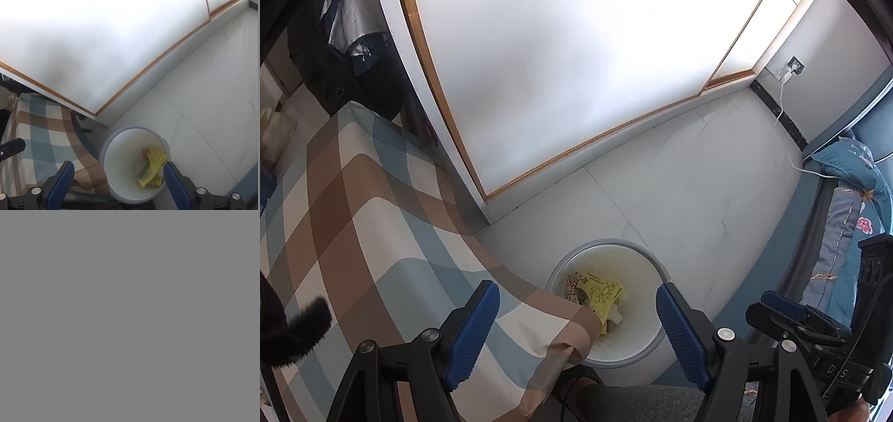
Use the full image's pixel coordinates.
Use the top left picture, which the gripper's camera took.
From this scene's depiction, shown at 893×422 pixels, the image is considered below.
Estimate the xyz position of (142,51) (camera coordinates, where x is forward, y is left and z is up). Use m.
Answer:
(0.480, -0.053, 0.202)

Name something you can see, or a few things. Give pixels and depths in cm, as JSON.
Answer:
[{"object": "white trash bin", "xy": [116, 156], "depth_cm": 39.6}, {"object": "yellow wrapper", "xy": [154, 160], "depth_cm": 44.7}]

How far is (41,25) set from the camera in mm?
247

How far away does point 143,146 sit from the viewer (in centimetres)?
49.0

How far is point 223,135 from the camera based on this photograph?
41.5cm

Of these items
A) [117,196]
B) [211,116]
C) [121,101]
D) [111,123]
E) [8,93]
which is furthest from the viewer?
[8,93]

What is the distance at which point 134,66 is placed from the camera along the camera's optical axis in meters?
0.509

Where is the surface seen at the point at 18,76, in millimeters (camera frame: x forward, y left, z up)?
(283, 309, 98)

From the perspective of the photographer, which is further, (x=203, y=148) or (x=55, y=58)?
(x=203, y=148)

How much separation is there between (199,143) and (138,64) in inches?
15.11

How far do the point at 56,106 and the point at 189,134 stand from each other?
0.526 m

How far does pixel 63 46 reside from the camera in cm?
32.2

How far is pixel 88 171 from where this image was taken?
0.251 meters

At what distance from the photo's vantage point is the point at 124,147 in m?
0.418

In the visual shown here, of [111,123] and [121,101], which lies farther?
[111,123]

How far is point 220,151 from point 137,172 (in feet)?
1.108

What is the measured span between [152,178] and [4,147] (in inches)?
17.94

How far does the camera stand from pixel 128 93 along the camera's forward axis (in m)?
0.578
